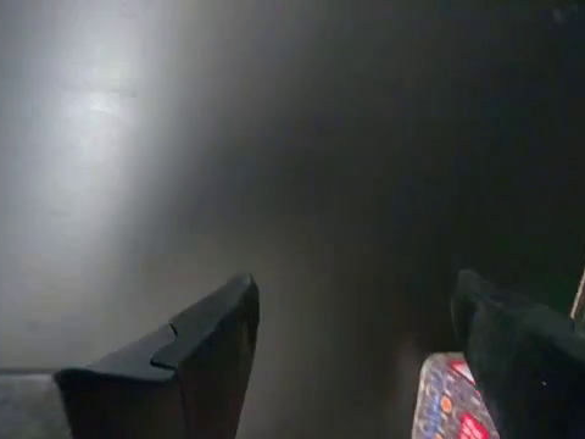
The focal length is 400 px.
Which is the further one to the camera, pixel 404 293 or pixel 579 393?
pixel 404 293

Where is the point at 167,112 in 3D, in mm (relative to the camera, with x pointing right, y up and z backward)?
(-58, 50, -188)

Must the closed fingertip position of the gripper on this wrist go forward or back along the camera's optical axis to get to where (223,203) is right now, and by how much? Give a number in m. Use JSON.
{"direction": "forward", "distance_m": 0.094}

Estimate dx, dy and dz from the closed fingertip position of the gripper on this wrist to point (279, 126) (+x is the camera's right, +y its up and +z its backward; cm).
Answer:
(-2.3, 6.7, -9.2)

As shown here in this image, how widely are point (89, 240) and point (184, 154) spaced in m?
0.061

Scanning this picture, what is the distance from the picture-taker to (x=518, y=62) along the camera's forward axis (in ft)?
0.727

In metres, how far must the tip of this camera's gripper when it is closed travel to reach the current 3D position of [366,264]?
0.118

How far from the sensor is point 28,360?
0.193m

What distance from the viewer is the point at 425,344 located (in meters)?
0.240

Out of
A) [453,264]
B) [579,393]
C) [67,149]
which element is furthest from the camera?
[453,264]

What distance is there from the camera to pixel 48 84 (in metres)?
0.175

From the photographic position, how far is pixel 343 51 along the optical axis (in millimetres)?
199

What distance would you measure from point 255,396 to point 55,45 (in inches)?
7.75

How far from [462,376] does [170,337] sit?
188 mm

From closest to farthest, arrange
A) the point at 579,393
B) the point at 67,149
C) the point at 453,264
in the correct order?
the point at 579,393
the point at 67,149
the point at 453,264

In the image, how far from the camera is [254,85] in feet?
0.634

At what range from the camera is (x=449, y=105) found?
0.711 feet

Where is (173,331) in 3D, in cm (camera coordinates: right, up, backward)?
(-2.1, -2.0, -7.1)

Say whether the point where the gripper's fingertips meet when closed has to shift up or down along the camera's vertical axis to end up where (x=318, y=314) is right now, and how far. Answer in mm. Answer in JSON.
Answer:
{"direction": "down", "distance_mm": 33}

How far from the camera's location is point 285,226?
21.1cm

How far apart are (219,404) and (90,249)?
0.145m

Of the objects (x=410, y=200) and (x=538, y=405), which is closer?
(x=538, y=405)

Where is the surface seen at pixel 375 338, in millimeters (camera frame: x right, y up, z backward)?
(50, -71, -232)

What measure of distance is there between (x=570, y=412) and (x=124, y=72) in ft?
0.640

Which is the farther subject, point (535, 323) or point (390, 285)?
point (390, 285)

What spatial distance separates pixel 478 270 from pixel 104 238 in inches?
8.37

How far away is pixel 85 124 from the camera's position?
7.12 inches
